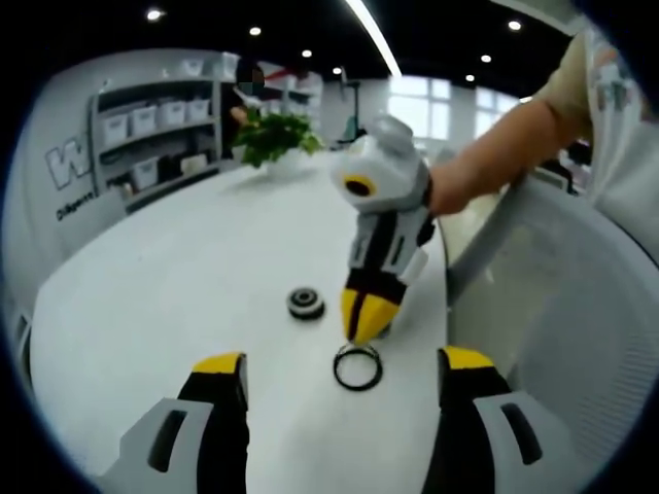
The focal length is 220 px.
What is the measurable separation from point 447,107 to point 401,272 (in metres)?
5.241

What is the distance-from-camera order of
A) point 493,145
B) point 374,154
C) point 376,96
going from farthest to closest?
point 376,96 → point 493,145 → point 374,154

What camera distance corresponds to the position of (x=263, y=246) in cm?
38.4

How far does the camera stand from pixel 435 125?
3.866 metres

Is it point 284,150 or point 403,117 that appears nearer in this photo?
point 284,150

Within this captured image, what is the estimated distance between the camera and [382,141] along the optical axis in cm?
15.6

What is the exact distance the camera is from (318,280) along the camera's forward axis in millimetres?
302

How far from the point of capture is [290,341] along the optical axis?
8.45 inches

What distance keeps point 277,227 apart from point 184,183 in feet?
7.949

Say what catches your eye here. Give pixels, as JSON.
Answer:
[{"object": "thin black rubber rings", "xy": [357, 366]}]

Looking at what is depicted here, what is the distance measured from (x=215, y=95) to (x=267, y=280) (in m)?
2.500

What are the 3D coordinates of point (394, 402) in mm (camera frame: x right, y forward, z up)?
(50, 155, -132)

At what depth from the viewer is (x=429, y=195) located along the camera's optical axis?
0.199 meters

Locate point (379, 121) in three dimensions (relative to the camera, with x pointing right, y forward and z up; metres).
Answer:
(0.034, 0.153, 0.107)

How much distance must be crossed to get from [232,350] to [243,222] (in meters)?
0.347

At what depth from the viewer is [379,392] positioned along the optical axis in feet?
0.541

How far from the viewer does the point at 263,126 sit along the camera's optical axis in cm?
70.4

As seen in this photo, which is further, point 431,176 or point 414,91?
point 414,91
